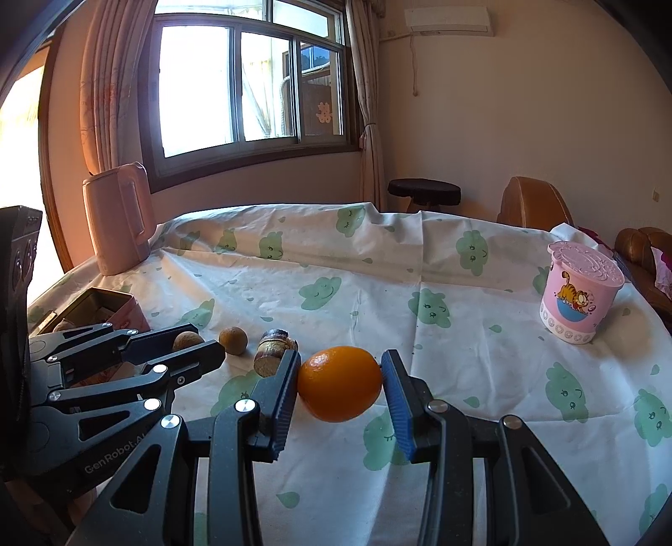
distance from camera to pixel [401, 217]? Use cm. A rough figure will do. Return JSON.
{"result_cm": 35}
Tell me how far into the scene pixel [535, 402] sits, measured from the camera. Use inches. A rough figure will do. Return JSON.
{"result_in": 6}
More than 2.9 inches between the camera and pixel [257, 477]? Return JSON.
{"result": true}
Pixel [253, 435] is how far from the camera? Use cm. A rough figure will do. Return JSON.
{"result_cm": 7}
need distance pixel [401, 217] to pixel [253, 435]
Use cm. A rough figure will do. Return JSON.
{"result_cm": 34}
